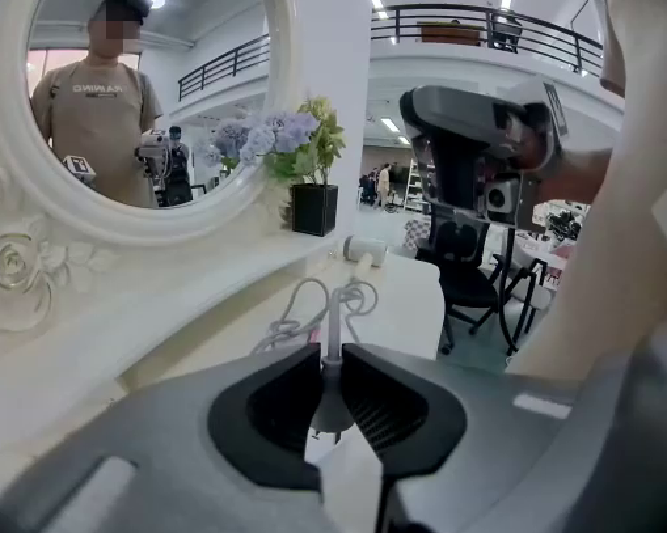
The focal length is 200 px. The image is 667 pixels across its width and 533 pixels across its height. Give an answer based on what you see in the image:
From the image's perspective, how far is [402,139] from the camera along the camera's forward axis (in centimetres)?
373.0

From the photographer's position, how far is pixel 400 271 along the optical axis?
1.845 ft

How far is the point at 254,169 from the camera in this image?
1.158ft

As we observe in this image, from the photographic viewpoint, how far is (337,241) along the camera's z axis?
56.4cm

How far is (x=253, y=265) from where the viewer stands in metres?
0.331

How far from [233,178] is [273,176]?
8.2cm

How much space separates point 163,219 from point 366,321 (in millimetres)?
383

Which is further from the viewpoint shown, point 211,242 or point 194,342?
point 211,242

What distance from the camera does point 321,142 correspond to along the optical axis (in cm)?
40.3

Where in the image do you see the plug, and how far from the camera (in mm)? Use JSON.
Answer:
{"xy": [329, 394], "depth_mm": 99}

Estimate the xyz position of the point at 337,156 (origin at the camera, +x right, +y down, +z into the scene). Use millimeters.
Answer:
(10, -285, 464)

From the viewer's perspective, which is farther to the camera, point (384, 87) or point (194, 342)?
point (384, 87)

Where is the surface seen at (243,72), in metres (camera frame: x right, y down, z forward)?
(-1.481, -3.107, 2.148)

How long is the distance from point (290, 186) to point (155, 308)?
0.379 metres

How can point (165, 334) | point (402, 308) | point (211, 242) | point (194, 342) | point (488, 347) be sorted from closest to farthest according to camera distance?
point (165, 334) < point (194, 342) < point (211, 242) < point (402, 308) < point (488, 347)

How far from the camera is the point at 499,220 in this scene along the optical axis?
154 mm

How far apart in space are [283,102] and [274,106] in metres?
0.023

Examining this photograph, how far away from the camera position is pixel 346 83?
59.6cm
